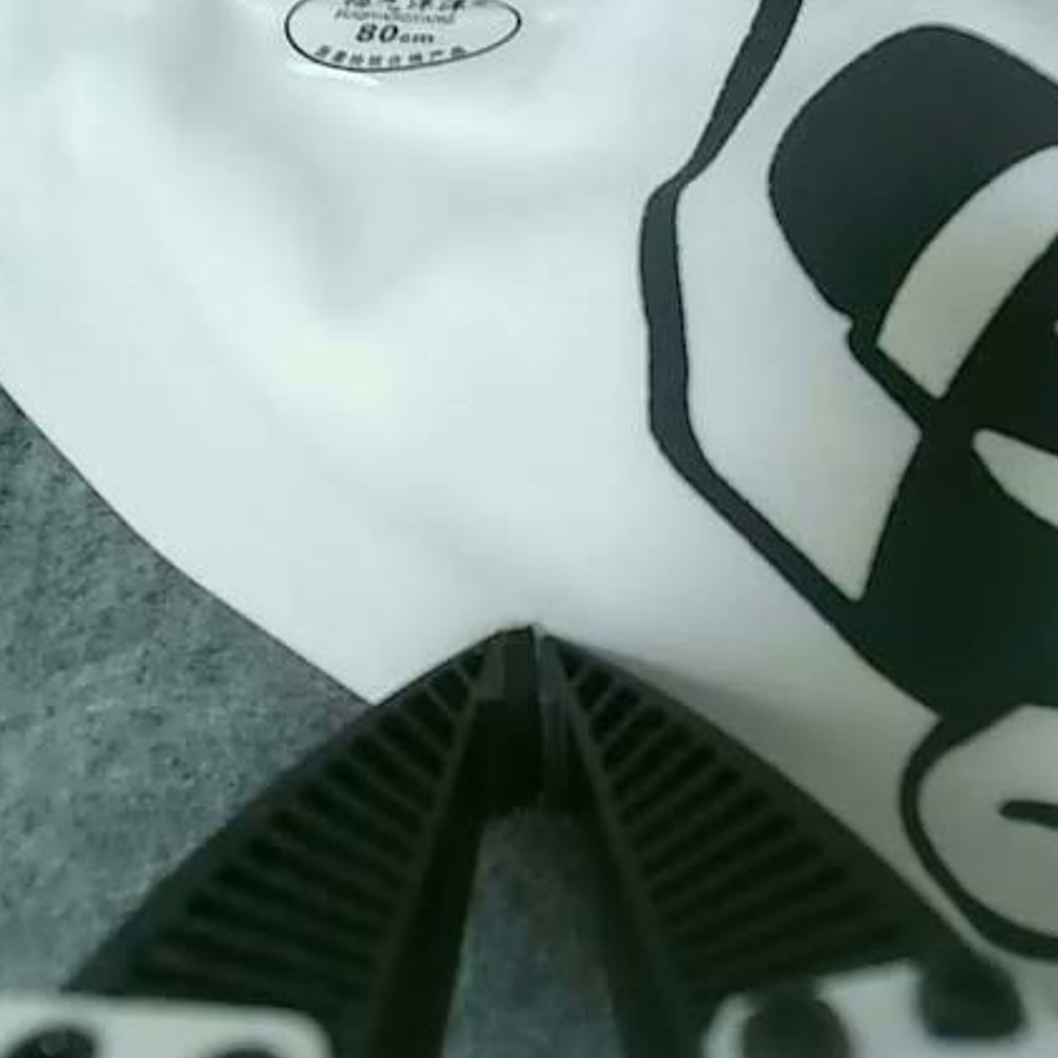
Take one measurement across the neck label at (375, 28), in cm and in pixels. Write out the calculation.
Actual size ~ 3.2 cm
Opposite edges: (285, 28), (516, 28)
Size in the image = 516 - 285 = 231 px
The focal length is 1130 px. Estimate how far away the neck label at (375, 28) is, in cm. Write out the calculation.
Depth = focal length * actual size / size in the image = 1130 * 3.2 / 231 = 15.7 cm
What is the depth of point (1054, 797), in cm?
11.9
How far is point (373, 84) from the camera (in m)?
0.152
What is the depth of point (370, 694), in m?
0.139
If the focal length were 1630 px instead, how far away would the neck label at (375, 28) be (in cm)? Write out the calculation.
Depth = focal length * actual size / size in the image = 1630 * 3.2 / 231 = 22.6 cm
